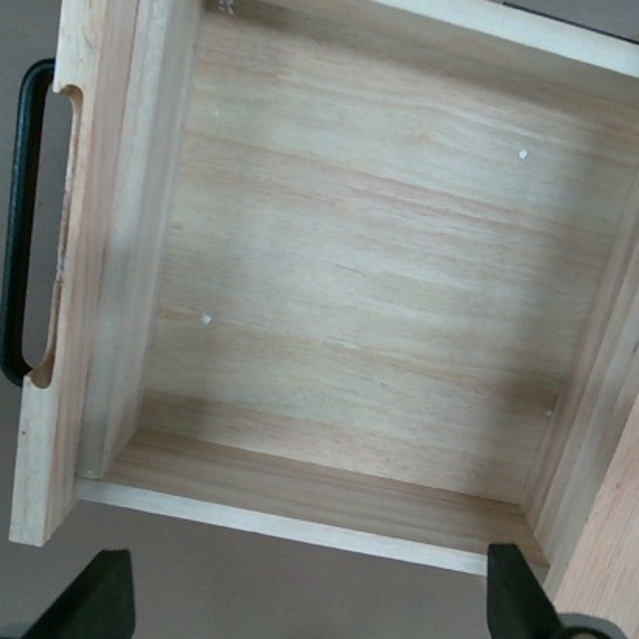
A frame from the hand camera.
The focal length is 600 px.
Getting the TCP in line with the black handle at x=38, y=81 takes 13.1 cm left and 14.8 cm up.
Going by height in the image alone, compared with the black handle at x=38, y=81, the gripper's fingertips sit lower.
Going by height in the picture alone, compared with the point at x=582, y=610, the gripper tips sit higher.
